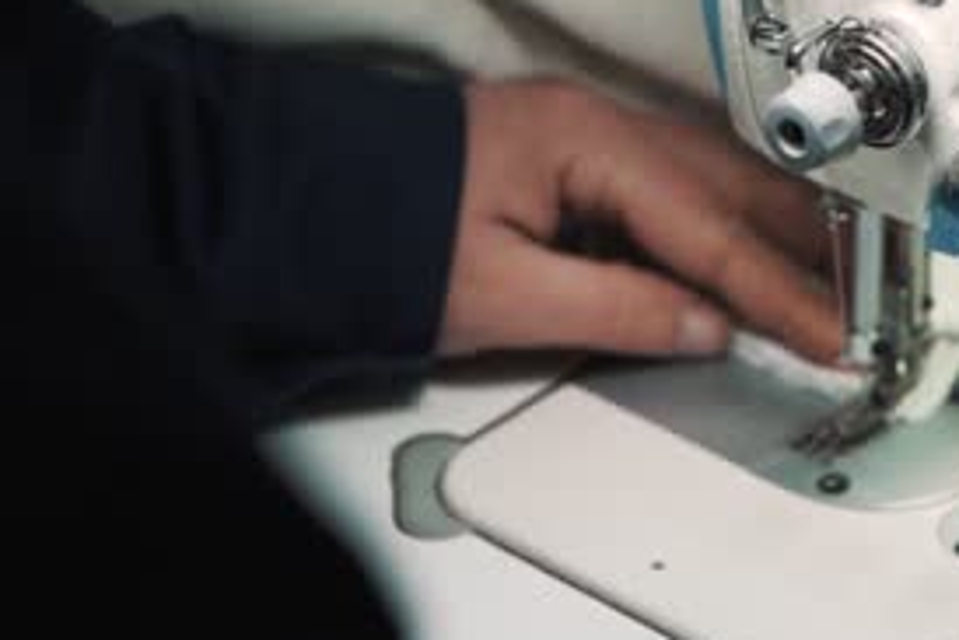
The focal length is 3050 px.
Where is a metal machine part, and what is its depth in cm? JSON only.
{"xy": [785, 410], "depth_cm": 66.6}
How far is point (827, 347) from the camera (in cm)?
67.6
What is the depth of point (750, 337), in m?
0.688
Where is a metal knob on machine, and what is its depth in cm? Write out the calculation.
Position in the image: (845, 96)
Edge pixels: (768, 145), (915, 54)
Size in pixels = sqrt((915 - 768)^2 + (145 - 54)^2) = 173 px
True size ≈ 3.2 cm
Distance = focal length * true size / size in pixels = 3050 * 3.2 / 173 = 56.4 cm
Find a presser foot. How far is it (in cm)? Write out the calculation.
Position in the image: (862, 410)
Edge pixels: (810, 456), (918, 361)
Size in pixels = sqrt((918 - 810)^2 + (456 - 361)^2) = 144 px
True size ≈ 3.1 cm
Distance = focal length * true size / size in pixels = 3050 * 3.1 / 144 = 65.7 cm
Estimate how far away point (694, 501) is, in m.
0.639
